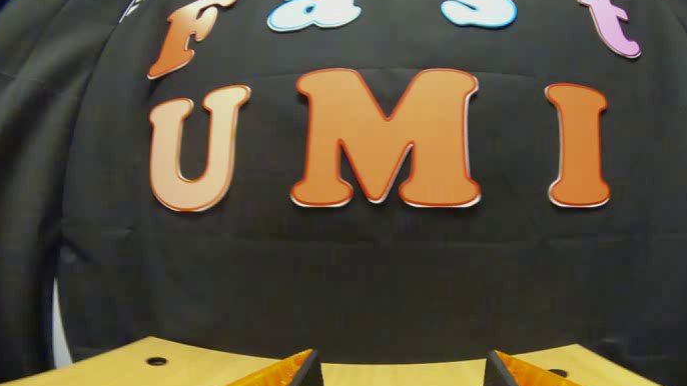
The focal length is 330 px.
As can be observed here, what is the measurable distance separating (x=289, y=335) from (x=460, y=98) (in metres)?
0.731

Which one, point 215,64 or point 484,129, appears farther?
point 215,64

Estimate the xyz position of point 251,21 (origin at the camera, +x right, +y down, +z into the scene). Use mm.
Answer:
(-284, -552, 769)

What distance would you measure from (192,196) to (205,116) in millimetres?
231

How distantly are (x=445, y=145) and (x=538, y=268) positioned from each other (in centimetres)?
38.1

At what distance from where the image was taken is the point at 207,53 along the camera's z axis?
78.2cm

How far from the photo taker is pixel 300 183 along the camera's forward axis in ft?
2.292

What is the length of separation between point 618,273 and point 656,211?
0.699 feet

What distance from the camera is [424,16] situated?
0.685 metres

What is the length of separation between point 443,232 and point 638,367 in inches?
29.87

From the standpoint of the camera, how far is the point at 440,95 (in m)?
0.659

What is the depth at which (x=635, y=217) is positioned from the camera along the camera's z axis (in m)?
0.548

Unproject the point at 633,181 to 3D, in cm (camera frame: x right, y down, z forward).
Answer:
(71.3, -5.2, 55.9)

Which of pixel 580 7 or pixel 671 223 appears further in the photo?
pixel 580 7

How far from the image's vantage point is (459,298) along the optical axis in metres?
0.628

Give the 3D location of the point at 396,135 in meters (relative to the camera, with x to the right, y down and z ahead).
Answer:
(0.109, -0.141, 0.669)

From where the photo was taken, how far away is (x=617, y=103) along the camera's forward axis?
22.77 inches

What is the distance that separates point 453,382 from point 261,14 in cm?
113.7

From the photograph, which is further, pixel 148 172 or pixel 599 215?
pixel 148 172

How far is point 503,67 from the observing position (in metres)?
0.641

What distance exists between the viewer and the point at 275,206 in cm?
70.7
